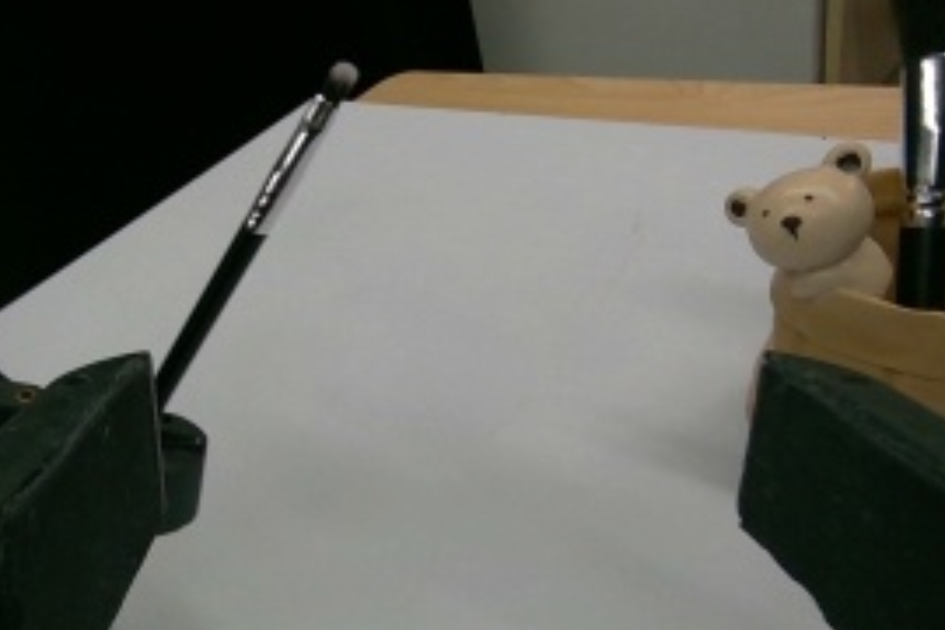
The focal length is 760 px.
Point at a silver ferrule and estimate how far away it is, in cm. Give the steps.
Location: (932, 75)
Edges: (932, 57), (932, 225)
Size in pixels = 225 - 57 = 168 px
Real size ≈ 4.5 cm
Depth = focal length * real size / size in pixels = 760 * 4.5 / 168 = 20.4 cm
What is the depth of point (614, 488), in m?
0.26
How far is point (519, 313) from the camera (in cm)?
34.4
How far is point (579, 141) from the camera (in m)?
0.45
